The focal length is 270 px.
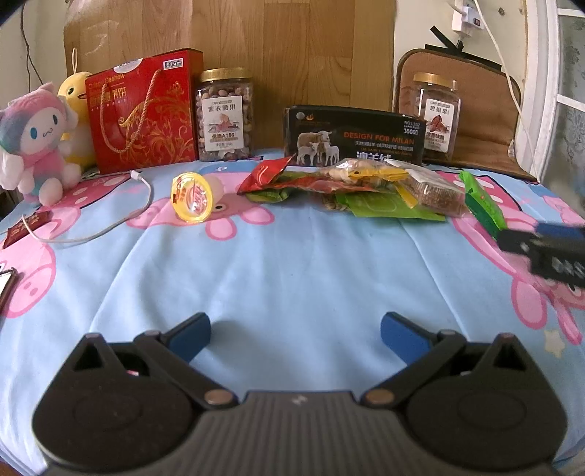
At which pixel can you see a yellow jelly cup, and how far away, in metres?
(192, 197), 0.232 metres

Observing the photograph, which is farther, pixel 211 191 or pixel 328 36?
pixel 328 36

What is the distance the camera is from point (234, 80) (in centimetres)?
35.7

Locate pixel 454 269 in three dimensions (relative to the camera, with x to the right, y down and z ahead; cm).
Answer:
(12.1, 1.4, 18.7)

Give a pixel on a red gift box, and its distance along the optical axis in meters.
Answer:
[144,110], 0.347 meters

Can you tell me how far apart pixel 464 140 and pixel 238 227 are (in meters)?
0.58

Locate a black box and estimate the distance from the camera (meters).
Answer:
[354, 137], 0.342 meters

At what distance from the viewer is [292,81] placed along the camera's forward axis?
1.527ft

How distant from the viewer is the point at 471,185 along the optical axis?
0.22m

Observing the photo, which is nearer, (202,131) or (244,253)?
(244,253)

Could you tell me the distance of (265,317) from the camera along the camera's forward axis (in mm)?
152

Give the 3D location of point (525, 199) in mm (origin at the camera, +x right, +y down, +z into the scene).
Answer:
(373, -86, 325)

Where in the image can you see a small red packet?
[39, 219]

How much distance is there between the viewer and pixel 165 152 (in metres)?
0.40

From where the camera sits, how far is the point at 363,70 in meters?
0.45

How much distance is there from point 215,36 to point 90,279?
497 millimetres

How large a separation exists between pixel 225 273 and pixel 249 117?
1.018 ft

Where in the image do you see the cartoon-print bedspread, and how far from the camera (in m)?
(293,263), 0.191 m

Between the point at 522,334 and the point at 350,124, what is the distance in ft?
1.03

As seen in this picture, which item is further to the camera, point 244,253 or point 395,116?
point 395,116

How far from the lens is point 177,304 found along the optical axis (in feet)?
0.51

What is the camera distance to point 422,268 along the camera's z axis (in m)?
0.19

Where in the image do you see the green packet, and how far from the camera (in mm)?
[482, 205], 208 mm
